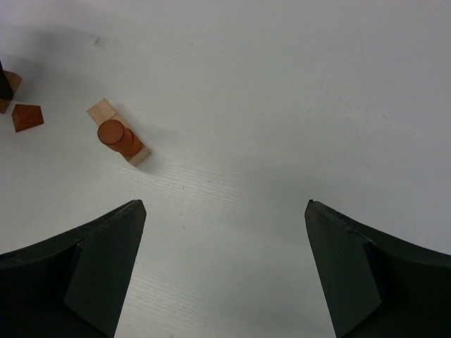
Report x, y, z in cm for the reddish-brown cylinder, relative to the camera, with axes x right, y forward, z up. -11.2, 29.2, 3.3
